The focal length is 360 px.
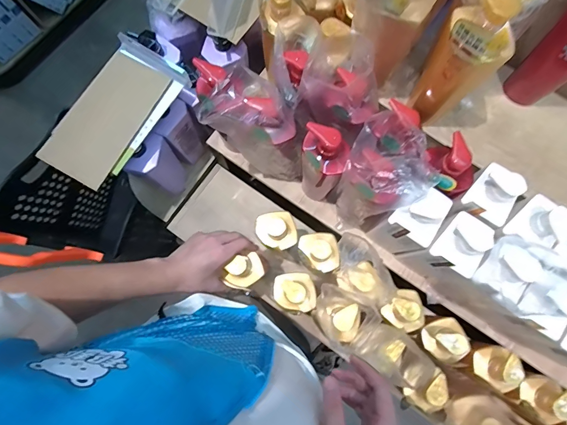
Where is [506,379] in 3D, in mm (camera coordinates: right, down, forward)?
(357, 267, 578)

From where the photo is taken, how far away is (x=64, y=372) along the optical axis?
229mm

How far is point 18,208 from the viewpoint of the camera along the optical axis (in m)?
1.058

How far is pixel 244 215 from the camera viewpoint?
0.869 metres

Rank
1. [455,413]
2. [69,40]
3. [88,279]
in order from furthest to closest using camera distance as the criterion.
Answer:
[69,40] > [455,413] > [88,279]

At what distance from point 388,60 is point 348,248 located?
0.302 metres

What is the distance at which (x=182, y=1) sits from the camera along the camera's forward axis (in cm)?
69.8

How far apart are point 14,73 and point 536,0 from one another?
2.116 meters

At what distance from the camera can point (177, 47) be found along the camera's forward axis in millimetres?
769

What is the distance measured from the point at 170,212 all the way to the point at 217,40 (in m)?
0.403

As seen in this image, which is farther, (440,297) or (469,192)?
(440,297)

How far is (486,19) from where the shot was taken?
0.423 metres

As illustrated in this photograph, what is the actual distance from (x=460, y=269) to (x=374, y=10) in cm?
37.4

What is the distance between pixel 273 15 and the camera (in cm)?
60.6

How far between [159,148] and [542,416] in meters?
0.824

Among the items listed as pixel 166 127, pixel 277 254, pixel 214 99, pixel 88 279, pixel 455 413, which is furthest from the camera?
pixel 277 254

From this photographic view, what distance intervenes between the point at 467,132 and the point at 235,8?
48.5cm

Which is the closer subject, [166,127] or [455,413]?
[455,413]

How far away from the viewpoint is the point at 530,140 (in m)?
0.622

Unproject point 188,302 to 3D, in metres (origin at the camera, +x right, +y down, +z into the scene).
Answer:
(-0.151, 0.142, 0.572)

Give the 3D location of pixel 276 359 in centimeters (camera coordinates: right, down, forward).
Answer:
(-0.9, 17.3, 42.8)

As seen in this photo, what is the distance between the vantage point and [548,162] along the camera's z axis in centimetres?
61.7

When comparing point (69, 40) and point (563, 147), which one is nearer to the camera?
point (563, 147)
